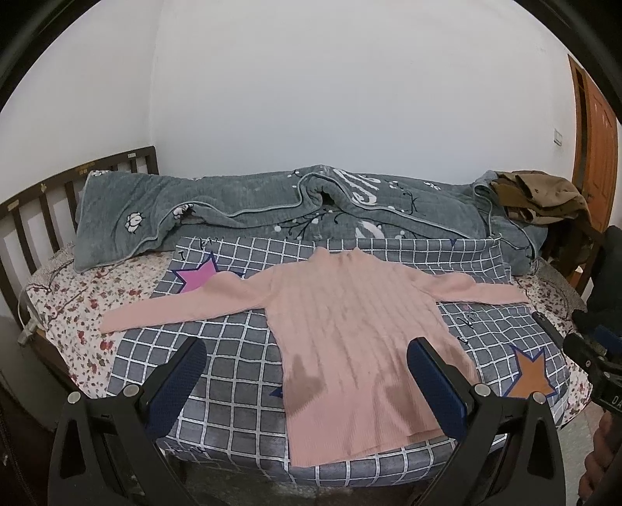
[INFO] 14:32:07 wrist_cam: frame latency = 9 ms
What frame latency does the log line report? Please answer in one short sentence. The reported frame latency is 9 ms.
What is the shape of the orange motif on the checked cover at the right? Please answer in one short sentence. The orange motif is shaped like a star.
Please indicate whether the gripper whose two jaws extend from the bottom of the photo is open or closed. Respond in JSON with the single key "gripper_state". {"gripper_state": "open"}
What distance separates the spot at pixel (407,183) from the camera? 0.849 metres.
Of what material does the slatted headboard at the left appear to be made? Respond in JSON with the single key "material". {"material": "wood"}
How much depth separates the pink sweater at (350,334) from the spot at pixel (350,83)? 0.358 metres.
